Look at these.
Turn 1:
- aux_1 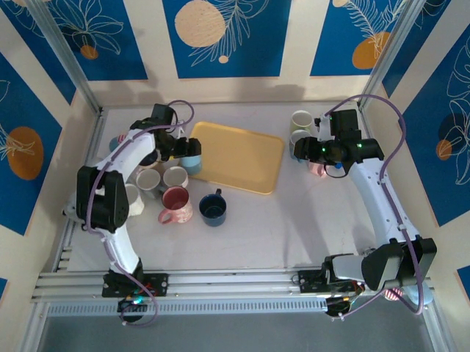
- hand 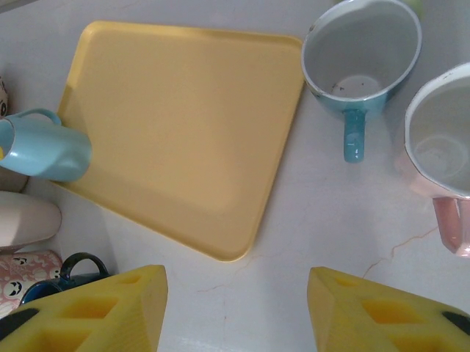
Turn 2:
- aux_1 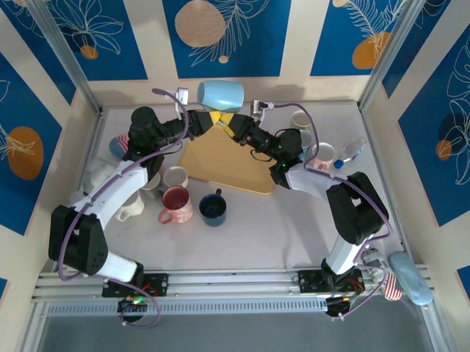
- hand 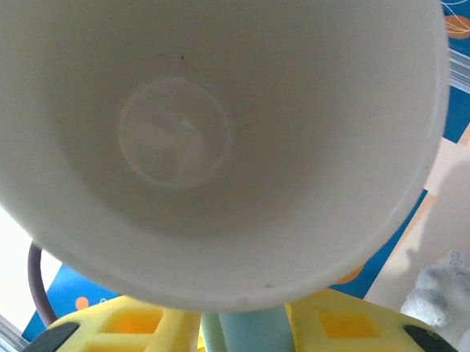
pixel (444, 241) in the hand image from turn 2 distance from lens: 613 mm
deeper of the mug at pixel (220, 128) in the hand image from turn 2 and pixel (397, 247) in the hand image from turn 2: pixel (397, 247) in the hand image from turn 2
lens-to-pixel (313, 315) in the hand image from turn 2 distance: 68 mm
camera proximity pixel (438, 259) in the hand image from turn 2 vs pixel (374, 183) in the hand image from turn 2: pixel (374, 183) in the hand image from turn 2
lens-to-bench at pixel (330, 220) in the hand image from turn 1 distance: 295 mm
